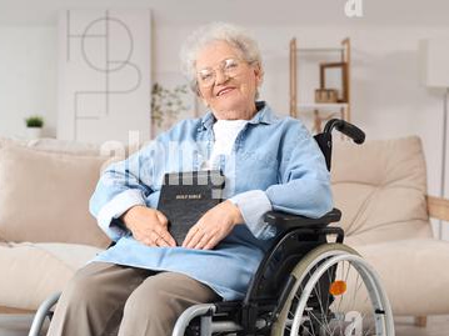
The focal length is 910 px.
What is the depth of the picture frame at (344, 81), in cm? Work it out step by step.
Edge pixels: (337, 61), (337, 102)
True size ≈ 26.4 cm
Size in pixels = 102 - 61 = 41 px
Distance = focal length * true size / size in pixels = 910 * 26.4 / 41 = 586.0 cm
